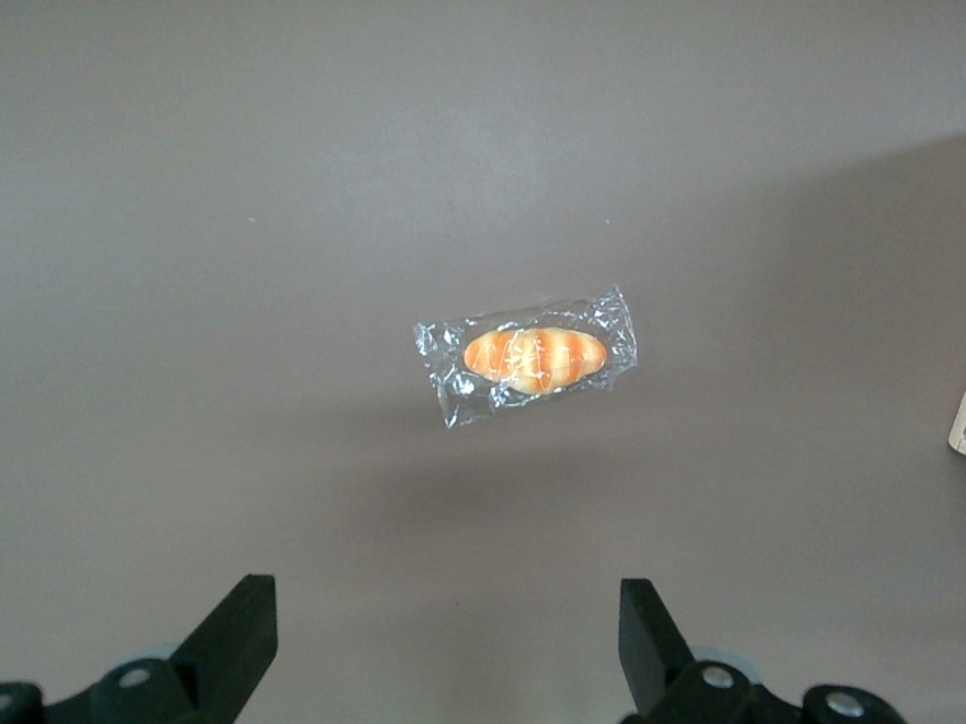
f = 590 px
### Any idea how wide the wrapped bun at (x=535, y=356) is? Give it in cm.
Around 6.3 cm across.

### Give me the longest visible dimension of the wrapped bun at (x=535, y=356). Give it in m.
It's about 0.128 m long.

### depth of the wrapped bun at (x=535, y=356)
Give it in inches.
The depth is 20.8 in.

